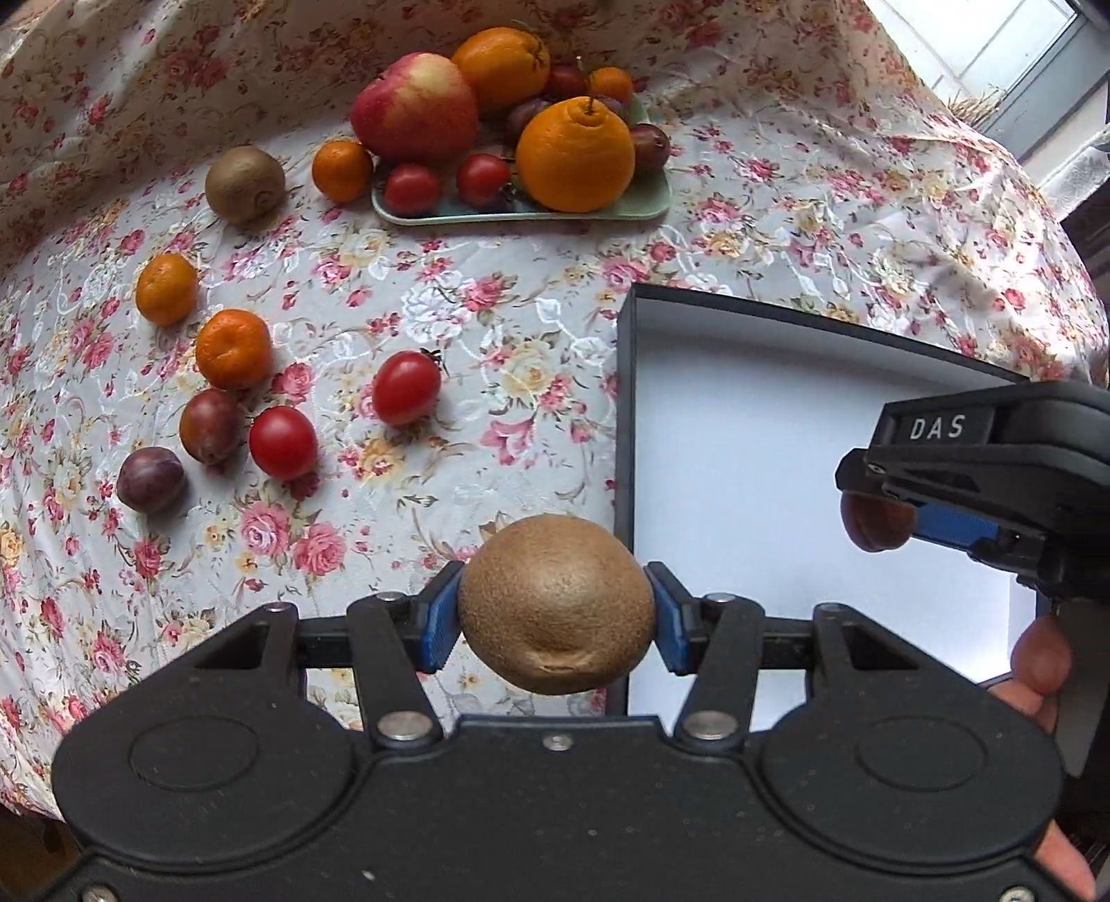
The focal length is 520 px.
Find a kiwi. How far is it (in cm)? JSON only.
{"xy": [556, 606], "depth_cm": 10.5}
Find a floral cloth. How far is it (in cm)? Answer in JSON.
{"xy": [826, 186], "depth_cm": 33.7}
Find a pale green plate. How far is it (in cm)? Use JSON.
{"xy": [645, 198], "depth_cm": 30.3}
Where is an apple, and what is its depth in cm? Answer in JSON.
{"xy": [417, 114], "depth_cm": 23.2}
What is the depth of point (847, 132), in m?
0.370
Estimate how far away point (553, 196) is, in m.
0.268
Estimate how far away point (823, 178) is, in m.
0.343
